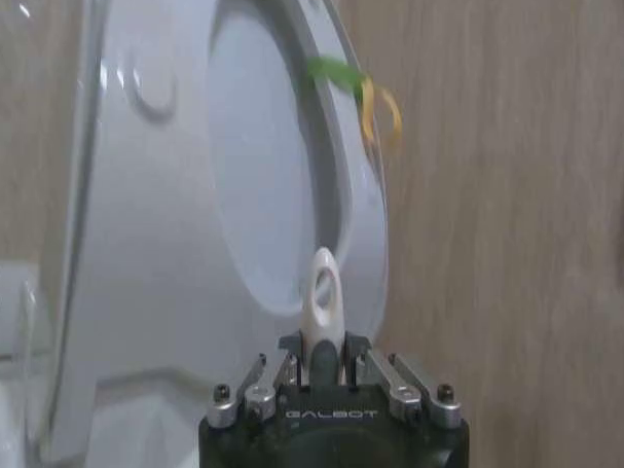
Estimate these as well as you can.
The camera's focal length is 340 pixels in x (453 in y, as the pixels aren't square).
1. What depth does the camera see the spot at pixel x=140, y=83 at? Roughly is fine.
roughly 0.22 meters
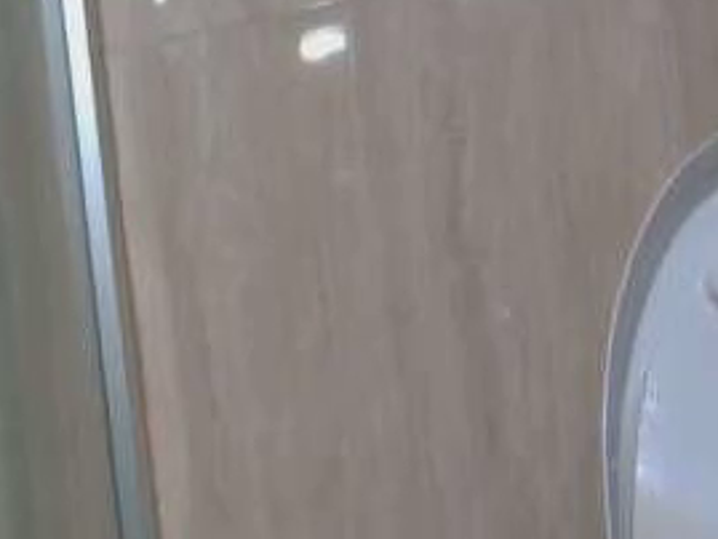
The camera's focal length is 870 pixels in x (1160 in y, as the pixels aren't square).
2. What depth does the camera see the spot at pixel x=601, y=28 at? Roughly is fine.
roughly 0.96 meters
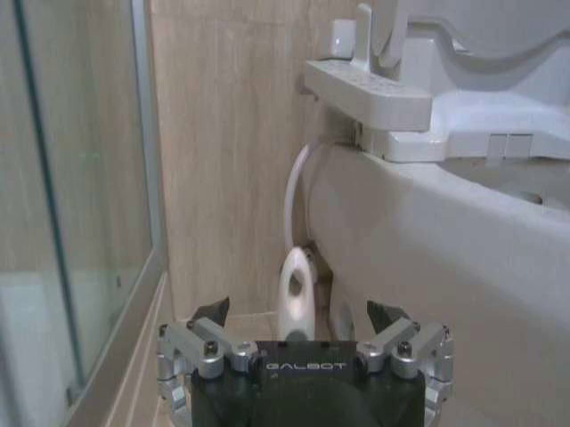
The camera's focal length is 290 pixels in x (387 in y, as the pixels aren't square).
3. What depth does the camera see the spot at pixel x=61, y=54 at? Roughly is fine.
roughly 0.40 meters
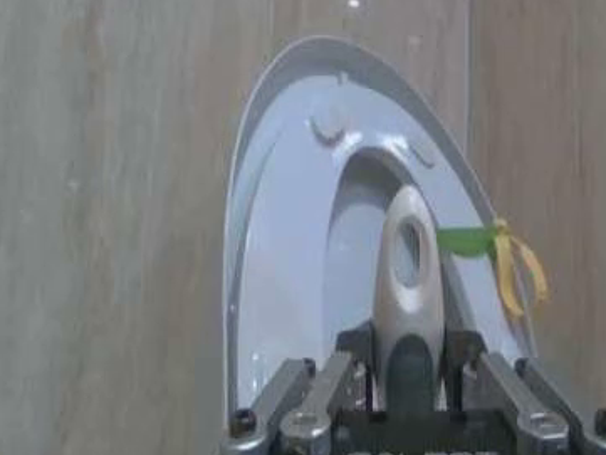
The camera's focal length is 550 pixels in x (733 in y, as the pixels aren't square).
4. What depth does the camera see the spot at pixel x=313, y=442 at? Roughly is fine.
roughly 0.12 meters
